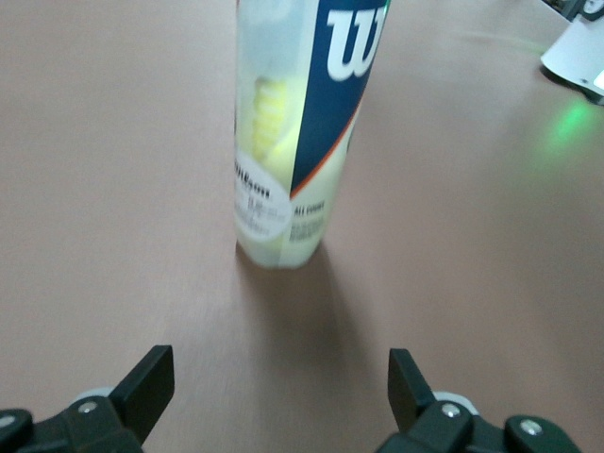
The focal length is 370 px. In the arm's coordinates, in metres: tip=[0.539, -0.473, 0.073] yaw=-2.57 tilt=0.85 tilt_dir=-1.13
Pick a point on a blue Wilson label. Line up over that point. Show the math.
Blue Wilson label: at (349, 24)
Where the gripper would land: (272, 419)
Gap right in the picture ≈ 0.017 m
Gap up in the picture ≈ 0.107 m
Picture right, in the arm's axes = (cos(yaw), sin(yaw)) = (cos(-2.57), sin(-2.57)) = (-0.841, -0.541)
Picture up, in the arm's axes = (-sin(yaw), cos(yaw)) = (0.541, -0.841)
Move = gap right · picture right + gap up · picture up = 0.017 · (-0.841, -0.541) + 0.107 · (0.541, -0.841) = (0.044, -0.099) m
Goal = tip + move = (0.539, -0.473) + (0.044, -0.099) = (0.583, -0.572) m
Distance to move = √(0.044² + (-0.099)²) = 0.108 m
Lined up already (within 0.02 m)? 0.108 ≥ 0.02, so no
